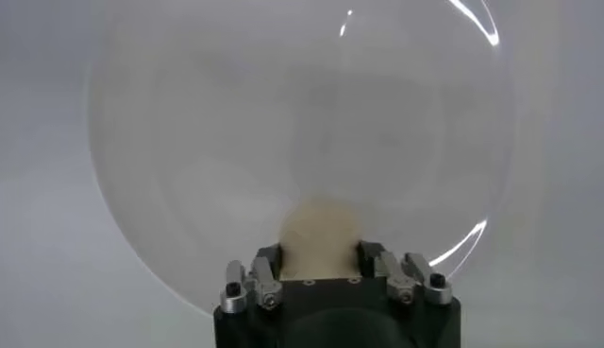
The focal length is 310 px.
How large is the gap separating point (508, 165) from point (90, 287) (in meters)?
0.348

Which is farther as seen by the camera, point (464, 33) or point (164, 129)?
point (464, 33)

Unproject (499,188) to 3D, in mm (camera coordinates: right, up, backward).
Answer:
(168, -7, -266)

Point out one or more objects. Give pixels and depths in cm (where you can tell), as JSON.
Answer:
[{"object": "plate", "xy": [284, 123], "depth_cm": 23.9}, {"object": "baozi", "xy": [321, 232]}]

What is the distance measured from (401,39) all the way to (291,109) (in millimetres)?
105

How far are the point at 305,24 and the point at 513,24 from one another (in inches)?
7.15

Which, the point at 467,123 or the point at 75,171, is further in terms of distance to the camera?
the point at 467,123

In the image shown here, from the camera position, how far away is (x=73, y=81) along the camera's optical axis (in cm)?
22.2

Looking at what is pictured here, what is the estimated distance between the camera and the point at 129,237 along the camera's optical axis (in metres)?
0.228

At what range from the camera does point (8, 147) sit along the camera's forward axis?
21.7 centimetres

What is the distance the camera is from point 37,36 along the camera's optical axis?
21.9 cm

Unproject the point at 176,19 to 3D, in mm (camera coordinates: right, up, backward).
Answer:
(-93, 116, -223)

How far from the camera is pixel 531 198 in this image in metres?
0.270

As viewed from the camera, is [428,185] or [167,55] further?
[428,185]

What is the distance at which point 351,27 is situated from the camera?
241 mm

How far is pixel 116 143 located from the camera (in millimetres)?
219

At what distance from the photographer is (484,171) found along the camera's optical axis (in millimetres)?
263

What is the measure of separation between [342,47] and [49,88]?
216 millimetres
